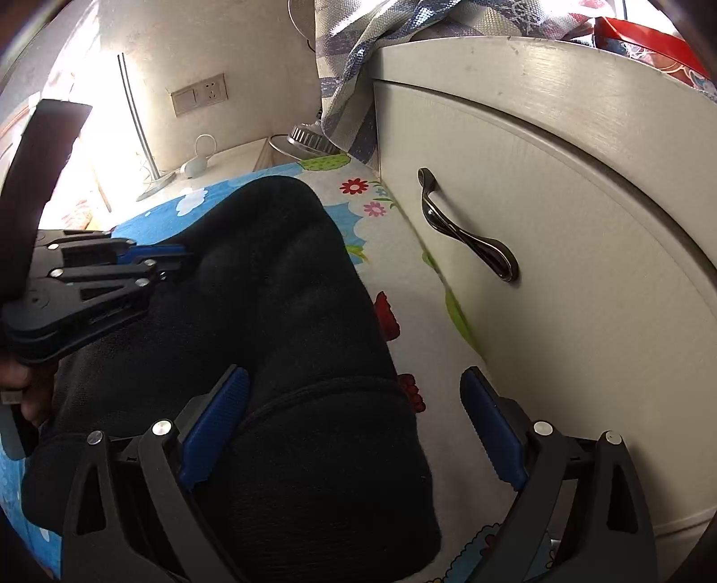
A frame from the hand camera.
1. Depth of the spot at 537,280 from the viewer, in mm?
Looks like 116 millimetres.
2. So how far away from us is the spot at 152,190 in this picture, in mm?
The depth is 546 millimetres.
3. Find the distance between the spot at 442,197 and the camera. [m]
That's 0.188 metres.
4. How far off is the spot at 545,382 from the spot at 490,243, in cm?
Just about 8.1 centimetres.
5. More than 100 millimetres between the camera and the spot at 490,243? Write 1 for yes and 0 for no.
1
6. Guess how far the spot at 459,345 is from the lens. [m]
0.174 metres, roughly.
